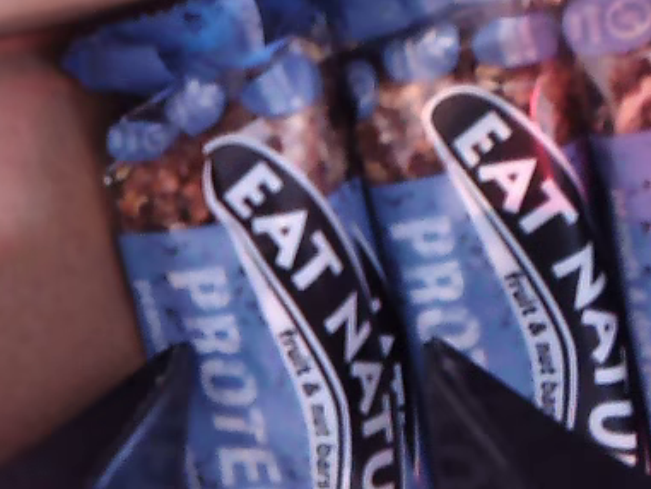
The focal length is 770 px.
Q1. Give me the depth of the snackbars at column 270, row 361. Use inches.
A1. That's 5 inches.

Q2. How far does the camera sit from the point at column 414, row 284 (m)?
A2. About 0.14 metres from the camera.

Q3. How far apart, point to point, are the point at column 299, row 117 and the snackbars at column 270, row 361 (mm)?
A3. Close to 41 millimetres.

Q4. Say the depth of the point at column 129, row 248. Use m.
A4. 0.13 metres, roughly.

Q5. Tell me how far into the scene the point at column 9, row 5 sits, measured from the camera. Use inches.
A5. Maybe 3 inches.

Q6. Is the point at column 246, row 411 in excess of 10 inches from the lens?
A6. No

